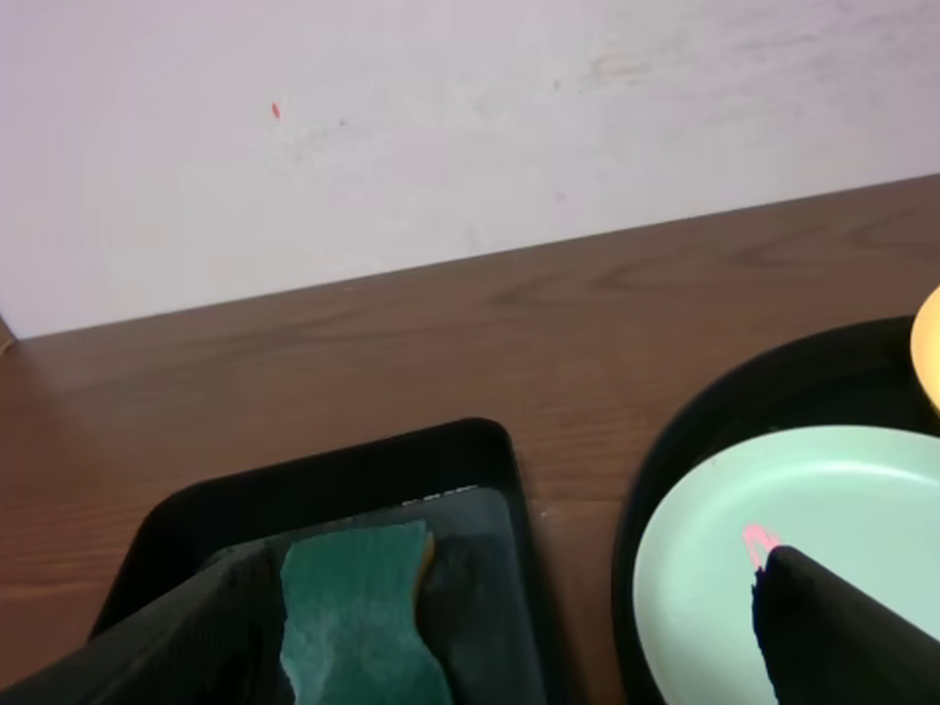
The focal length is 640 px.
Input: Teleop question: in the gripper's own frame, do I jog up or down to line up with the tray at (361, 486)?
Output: It's down.
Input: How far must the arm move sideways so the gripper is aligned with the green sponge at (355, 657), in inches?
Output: 2.4 in left, roughly.
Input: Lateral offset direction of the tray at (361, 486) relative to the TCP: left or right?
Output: Confirmed: left.
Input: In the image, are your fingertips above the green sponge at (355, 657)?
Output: Yes.
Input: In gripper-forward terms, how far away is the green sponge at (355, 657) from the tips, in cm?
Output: I'd say 9.4 cm.
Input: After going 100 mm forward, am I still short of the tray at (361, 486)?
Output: yes
